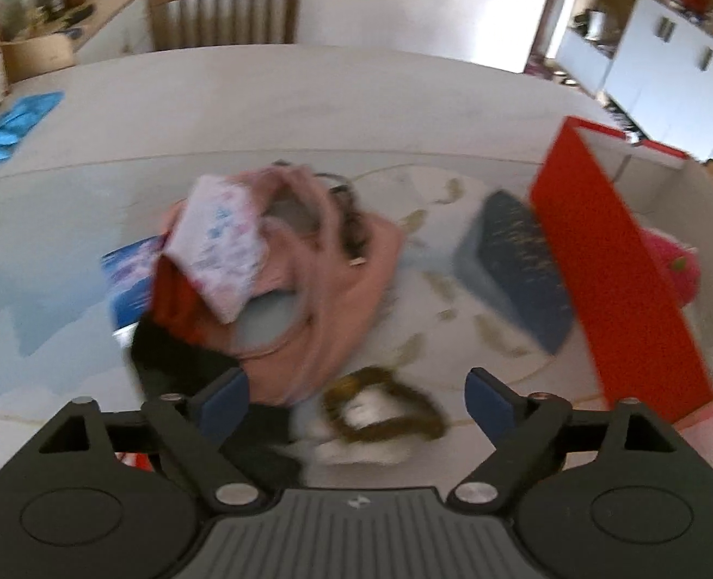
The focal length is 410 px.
Which one is closer to the lens, point (495, 355) or point (644, 202), in this image? Answer: Point (495, 355).
What's the as-the-crow-flies distance from point (43, 356) to the cluttered worktop seen at (306, 93)? Don't use digits. It may not be in the frame, in which case answer null. Answer: Forty-two centimetres.
